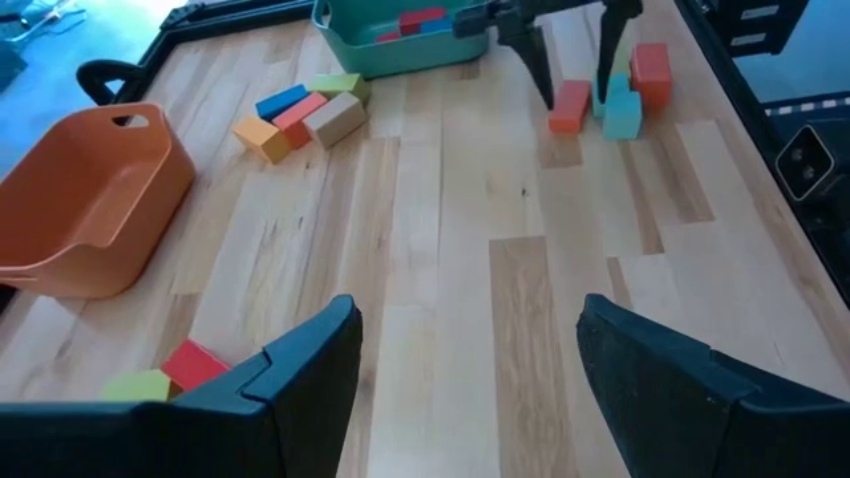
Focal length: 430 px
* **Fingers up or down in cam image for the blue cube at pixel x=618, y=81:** up
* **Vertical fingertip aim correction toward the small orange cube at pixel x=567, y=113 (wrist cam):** up
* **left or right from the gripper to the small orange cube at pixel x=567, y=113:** right
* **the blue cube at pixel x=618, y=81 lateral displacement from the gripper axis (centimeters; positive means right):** +16.9
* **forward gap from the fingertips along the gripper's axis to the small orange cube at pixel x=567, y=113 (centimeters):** 33.7
